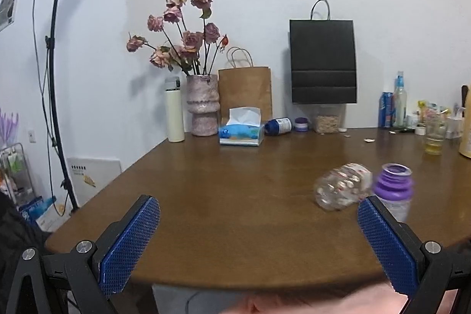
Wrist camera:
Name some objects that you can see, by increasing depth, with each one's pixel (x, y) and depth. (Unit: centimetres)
1. purple plastic jar: [393, 186], 27.6 cm
2. clear plastic bottle: [345, 185], 36.9 cm
3. blue tissue pack: [234, 134], 77.5 cm
4. white tumbler bottle: [175, 130], 83.3 cm
5. marbled pink vase: [203, 96], 87.5 cm
6. brown paper bag: [250, 86], 93.1 cm
7. clear plastic bottle: [400, 96], 94.5 cm
8. blue drink can: [386, 105], 95.7 cm

